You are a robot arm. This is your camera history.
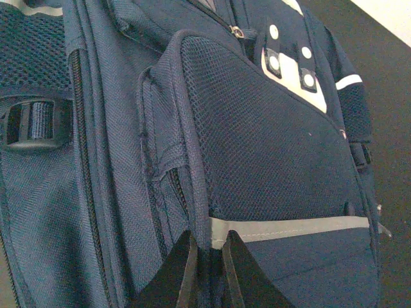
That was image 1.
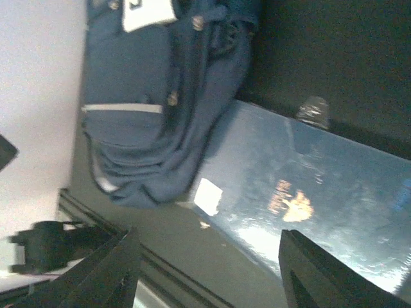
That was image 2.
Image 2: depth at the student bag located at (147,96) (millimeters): 316
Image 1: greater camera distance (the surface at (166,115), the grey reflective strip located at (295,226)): grey reflective strip located at (295,226)
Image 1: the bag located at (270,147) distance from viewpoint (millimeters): 132
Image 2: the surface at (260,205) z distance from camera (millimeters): 264
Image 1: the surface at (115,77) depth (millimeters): 119
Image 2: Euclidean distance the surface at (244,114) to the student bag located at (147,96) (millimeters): 123
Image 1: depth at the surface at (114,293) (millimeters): 105
